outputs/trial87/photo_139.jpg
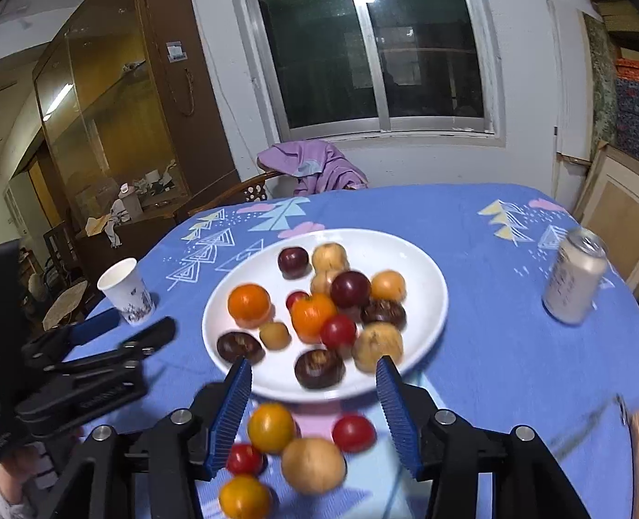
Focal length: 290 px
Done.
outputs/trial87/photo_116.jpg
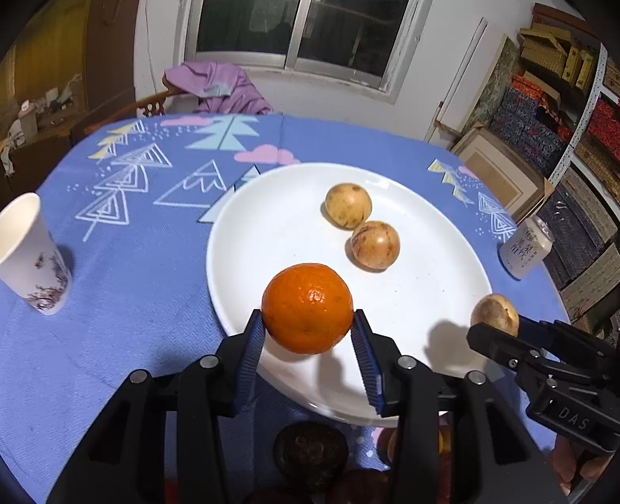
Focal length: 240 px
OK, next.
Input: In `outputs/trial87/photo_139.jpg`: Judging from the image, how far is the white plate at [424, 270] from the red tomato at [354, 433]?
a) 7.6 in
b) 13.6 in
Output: a) 7.6 in
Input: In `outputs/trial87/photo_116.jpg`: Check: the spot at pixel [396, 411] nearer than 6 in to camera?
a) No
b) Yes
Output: b) Yes
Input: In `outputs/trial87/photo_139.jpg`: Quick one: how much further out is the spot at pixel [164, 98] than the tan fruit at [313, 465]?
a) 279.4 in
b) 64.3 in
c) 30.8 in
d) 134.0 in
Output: c) 30.8 in
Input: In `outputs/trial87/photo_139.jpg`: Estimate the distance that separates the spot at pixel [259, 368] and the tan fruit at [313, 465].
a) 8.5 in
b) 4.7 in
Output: b) 4.7 in
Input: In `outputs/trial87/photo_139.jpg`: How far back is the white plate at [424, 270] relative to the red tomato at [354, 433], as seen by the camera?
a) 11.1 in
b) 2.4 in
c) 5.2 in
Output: c) 5.2 in
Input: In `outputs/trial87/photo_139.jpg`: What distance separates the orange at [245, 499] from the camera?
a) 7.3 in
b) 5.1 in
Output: b) 5.1 in
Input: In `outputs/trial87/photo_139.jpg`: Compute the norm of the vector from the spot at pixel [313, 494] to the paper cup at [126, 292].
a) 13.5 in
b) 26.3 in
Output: a) 13.5 in
